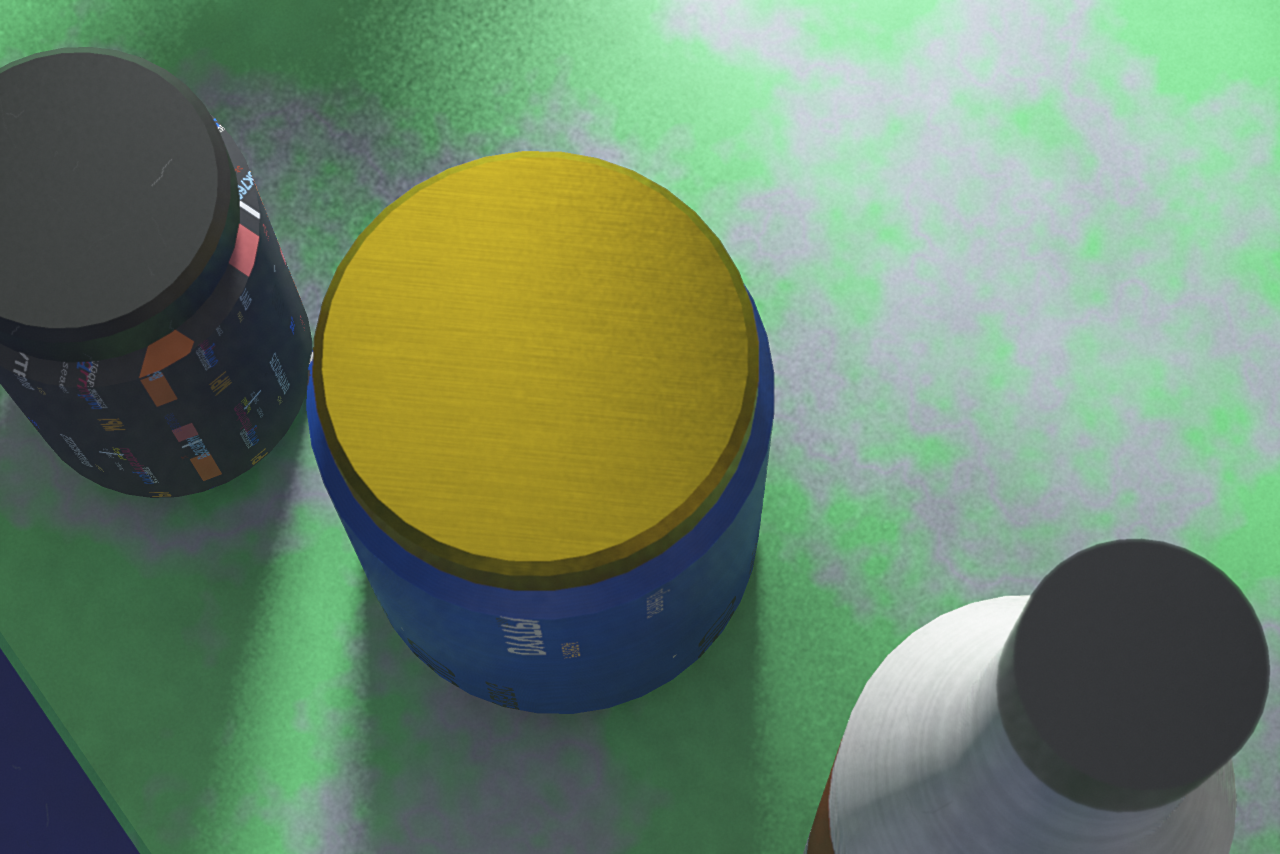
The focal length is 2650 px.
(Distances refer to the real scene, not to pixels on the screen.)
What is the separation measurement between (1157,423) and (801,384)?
75mm

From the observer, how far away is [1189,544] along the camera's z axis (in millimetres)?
553

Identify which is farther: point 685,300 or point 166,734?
point 166,734

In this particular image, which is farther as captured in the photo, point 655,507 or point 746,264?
point 746,264

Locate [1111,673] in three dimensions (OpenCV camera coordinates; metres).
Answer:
(0.055, 0.029, 0.311)

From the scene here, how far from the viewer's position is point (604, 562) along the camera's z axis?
438 millimetres

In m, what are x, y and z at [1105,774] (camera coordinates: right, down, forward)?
(0.054, 0.040, 0.307)

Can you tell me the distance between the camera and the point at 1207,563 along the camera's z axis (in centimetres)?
31.4

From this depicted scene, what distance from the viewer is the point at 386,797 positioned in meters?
0.539

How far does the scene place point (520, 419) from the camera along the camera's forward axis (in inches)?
17.48

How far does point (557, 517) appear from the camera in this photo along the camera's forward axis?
439 mm

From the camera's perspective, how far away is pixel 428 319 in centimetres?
44.9

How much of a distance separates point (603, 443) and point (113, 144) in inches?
4.18

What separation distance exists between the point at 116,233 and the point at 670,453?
0.352 feet

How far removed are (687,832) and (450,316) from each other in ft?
0.458

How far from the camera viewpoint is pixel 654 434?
0.443 metres

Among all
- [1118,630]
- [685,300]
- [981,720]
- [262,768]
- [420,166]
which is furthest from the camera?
[420,166]
